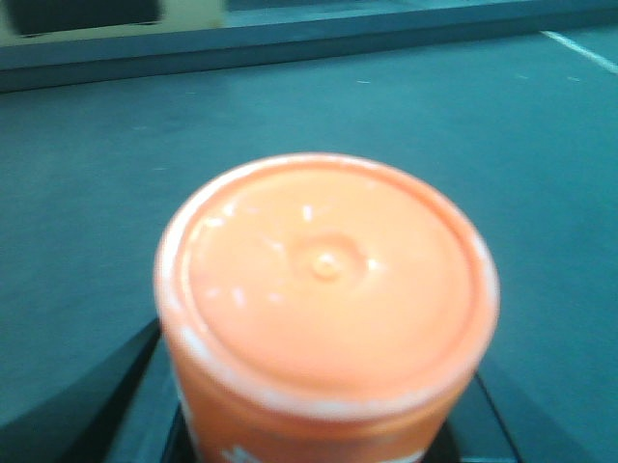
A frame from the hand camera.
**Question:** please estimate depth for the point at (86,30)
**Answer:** 79.5 centimeters

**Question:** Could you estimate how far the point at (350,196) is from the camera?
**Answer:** 8.9 centimeters

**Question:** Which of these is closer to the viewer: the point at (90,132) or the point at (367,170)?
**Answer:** the point at (367,170)

